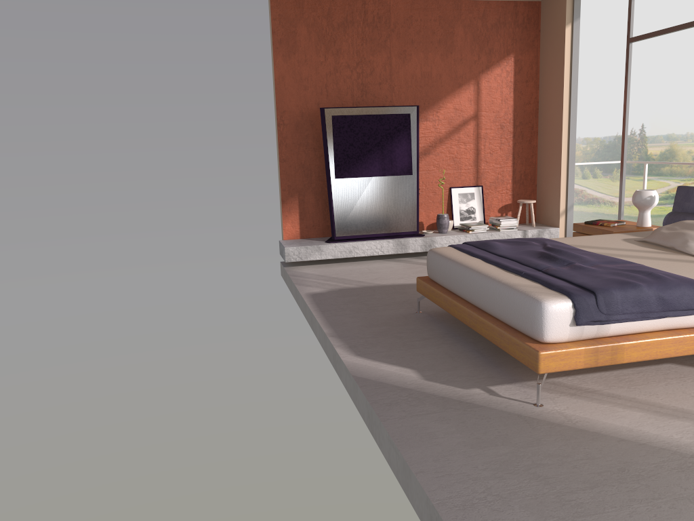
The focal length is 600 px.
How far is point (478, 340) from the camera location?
4.34 m

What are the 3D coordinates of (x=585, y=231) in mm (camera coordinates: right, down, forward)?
(2312, -280, 5833)

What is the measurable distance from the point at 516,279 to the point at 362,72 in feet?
14.8

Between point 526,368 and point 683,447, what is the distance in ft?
3.63

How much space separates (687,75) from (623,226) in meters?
19.1

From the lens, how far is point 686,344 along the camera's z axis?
3.38 meters

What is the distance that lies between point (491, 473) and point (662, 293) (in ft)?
4.95

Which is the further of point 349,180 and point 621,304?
point 349,180

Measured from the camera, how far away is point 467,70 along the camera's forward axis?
7690mm

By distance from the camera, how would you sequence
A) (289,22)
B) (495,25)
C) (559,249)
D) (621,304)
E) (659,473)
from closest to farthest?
(659,473)
(621,304)
(559,249)
(289,22)
(495,25)

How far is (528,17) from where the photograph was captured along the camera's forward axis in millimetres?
7743

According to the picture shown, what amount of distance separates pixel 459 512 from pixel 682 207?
13.3 ft

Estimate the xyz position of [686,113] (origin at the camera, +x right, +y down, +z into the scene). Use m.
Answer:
(12.03, -5.20, 21.31)

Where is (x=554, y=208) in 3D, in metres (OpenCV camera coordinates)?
(2.70, -0.67, 7.80)

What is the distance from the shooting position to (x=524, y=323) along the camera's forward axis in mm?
3397

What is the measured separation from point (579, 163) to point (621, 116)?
55.1 ft

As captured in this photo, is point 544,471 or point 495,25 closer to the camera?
point 544,471

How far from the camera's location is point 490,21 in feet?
25.1

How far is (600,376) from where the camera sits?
3.60m

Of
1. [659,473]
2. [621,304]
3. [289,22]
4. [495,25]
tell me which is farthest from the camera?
[495,25]

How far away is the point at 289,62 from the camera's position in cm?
719

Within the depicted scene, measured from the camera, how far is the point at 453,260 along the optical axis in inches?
174

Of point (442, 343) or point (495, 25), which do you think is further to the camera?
point (495, 25)
